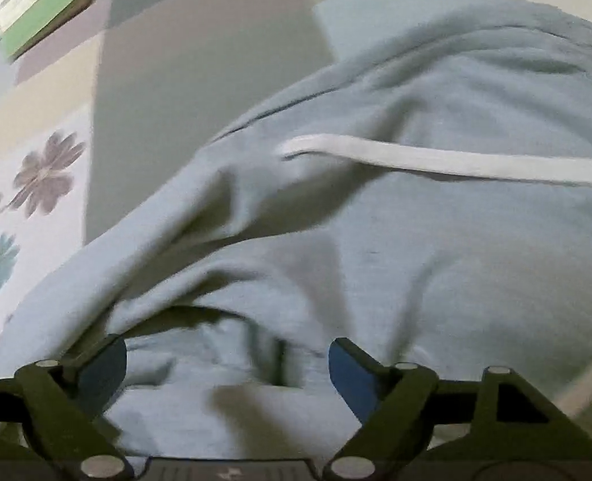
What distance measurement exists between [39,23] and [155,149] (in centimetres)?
39.1

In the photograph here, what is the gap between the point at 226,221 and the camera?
24.4cm

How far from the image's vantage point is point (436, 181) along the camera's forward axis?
26.1 cm

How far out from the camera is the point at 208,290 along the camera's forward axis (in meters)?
0.23

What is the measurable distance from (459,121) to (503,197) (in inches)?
2.47

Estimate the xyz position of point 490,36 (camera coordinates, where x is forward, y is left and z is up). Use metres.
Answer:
(0.255, -0.144, 0.143)

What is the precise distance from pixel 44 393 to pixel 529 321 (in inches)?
9.25

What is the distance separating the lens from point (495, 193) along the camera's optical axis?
24.7 centimetres

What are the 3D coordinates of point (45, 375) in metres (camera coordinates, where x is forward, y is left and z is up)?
(0.079, 0.055, -0.030)

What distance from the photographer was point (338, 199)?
0.27 metres

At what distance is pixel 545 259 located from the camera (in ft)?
0.73

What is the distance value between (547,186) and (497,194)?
37 millimetres

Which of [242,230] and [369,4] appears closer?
[242,230]

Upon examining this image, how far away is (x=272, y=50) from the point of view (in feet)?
1.13

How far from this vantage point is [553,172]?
0.24 metres

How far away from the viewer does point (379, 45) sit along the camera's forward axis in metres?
0.29

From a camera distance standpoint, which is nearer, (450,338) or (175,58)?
(450,338)

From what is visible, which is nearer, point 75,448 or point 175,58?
point 75,448

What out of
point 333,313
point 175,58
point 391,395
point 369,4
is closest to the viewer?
point 391,395

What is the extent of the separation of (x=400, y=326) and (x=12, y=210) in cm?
40.0

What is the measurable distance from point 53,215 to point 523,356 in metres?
0.40

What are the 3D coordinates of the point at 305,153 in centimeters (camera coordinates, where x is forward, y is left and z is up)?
(26.6, -0.7, 5.4)

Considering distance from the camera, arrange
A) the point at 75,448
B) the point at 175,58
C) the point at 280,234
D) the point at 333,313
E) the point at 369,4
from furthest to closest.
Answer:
the point at 175,58
the point at 369,4
the point at 280,234
the point at 333,313
the point at 75,448
